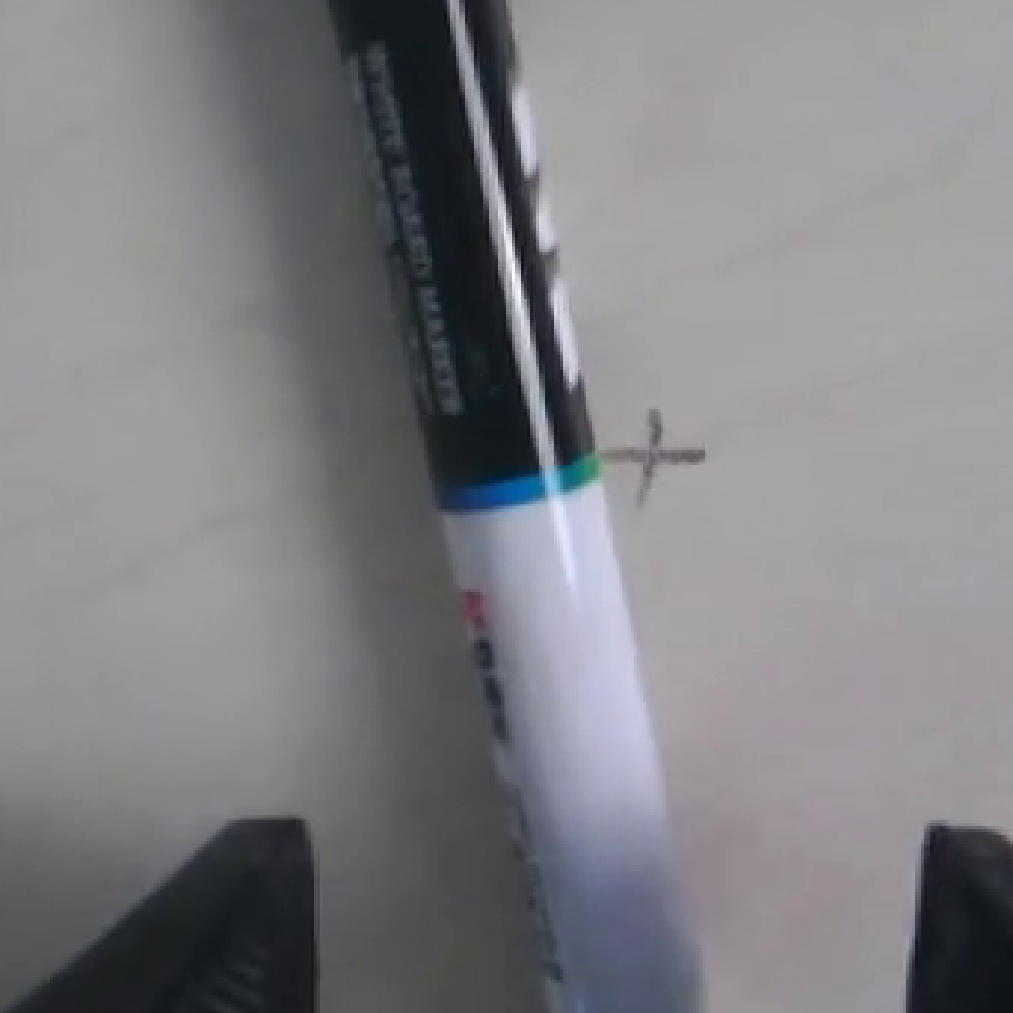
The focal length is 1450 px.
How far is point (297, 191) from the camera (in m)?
0.13
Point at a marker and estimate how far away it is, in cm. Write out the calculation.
Location: (525, 531)
Opposite edges: (450, 557), (612, 521)
Span in pixels = √((612 - 450)² + (557 - 521)²) = 166 px
Physical span ≈ 1.5 cm
Depth = focal length · physical span / span in pixels = 1450 · 1.5 / 166 = 13.1 cm
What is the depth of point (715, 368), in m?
0.14
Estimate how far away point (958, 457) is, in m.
0.14
